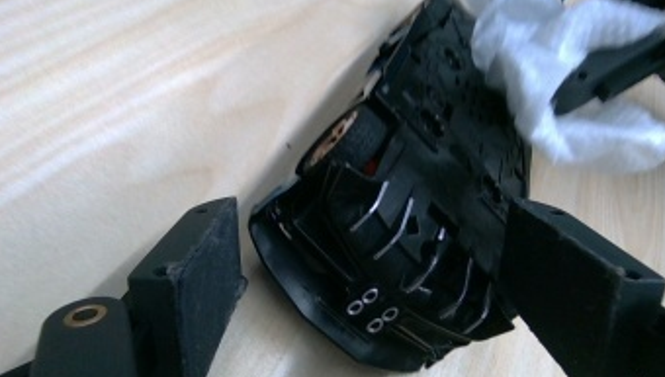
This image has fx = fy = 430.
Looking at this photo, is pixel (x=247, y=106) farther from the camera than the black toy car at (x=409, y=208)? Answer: Yes
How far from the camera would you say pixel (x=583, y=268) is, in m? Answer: 0.070 metres
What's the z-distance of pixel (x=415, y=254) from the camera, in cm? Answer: 10.2 centimetres
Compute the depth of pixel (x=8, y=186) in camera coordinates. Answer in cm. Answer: 10.3 centimetres
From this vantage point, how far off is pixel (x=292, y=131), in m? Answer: 0.149 metres
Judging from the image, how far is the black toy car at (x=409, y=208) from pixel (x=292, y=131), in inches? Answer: 2.7 inches
